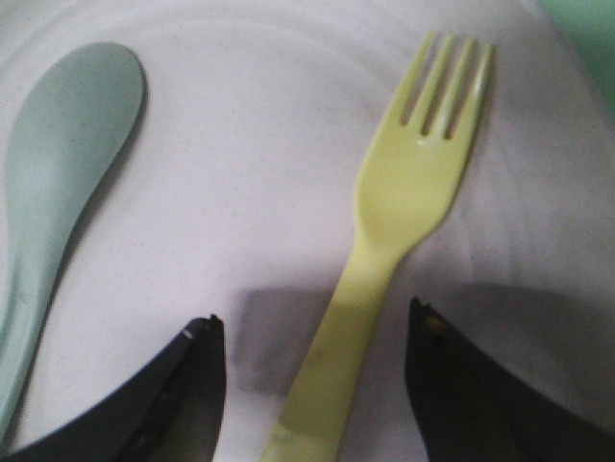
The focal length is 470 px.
Is 'go left' good advice for getting the gripper to the spoon at [75, 120], judging by the camera view? -> Yes.
To shove the fork at [413, 166] toward the middle of the image, which side of it do you press on, left or right? -> Right.
If a sheet were pulled sideways across the picture so it covered the fork at [413, 166] before the spoon at [75, 120], which side would it come from, left or right? -> Right.
